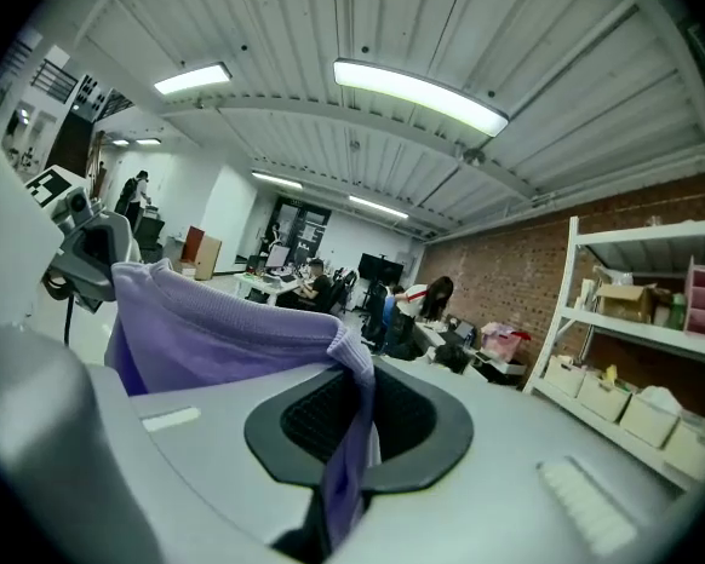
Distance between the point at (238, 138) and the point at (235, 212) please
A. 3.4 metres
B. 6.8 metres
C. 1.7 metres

C. 1.7 metres

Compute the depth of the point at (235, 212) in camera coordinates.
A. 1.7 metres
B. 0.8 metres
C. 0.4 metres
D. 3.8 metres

D. 3.8 metres

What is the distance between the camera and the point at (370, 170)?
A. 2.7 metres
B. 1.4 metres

A. 2.7 metres

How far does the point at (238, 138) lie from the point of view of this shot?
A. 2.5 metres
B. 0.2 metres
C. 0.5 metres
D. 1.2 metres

A. 2.5 metres

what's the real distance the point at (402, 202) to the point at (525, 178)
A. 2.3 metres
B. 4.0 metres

A. 2.3 metres

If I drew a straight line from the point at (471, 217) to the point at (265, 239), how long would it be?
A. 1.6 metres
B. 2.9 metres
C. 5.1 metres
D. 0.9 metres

C. 5.1 metres

